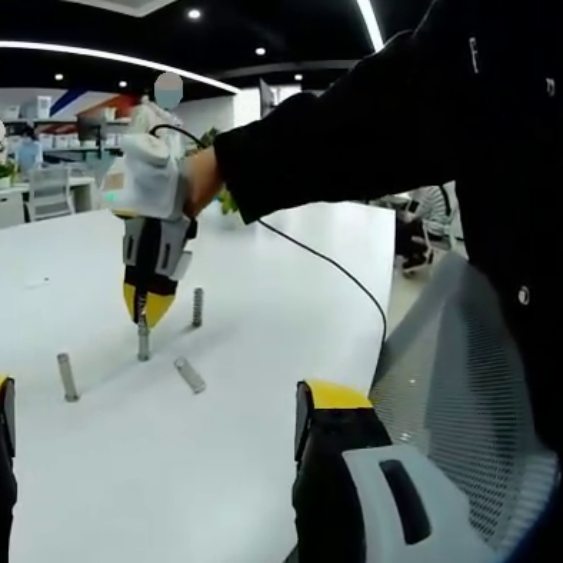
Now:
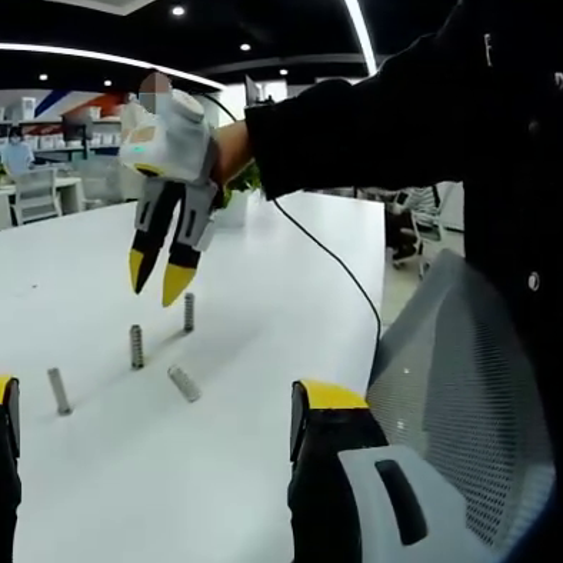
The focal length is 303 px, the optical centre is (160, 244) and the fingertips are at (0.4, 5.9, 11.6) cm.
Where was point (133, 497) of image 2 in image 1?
[136, 484]
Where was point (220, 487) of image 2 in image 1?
[223, 477]
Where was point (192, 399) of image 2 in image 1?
[197, 390]
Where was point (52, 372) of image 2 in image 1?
[61, 357]
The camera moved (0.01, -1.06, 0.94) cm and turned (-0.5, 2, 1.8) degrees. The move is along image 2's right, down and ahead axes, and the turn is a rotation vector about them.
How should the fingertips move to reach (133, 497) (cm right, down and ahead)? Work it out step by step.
In image 1: (136, 484)
Lens distortion: too large to triangulate
Depth ≈ 17.7 cm
Right of the camera ≈ -2.1 cm
Down from the camera ≈ 20.1 cm
Offset = (right, down, depth) - fingertips = (-2.1, 20.1, 17.7) - (0.4, 5.9, 11.6) = (-2.5, 14.2, 6.1) cm
Between the fingers? no
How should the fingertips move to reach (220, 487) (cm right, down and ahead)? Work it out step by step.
In image 1: (223, 477)
Lens distortion: too large to triangulate
Depth ≈ 18.4 cm
Right of the camera ≈ 4.9 cm
Down from the camera ≈ 19.8 cm
Offset = (right, down, depth) - fingertips = (4.9, 19.8, 18.4) - (0.4, 5.9, 11.6) = (4.5, 13.9, 6.8) cm
Between the fingers? no
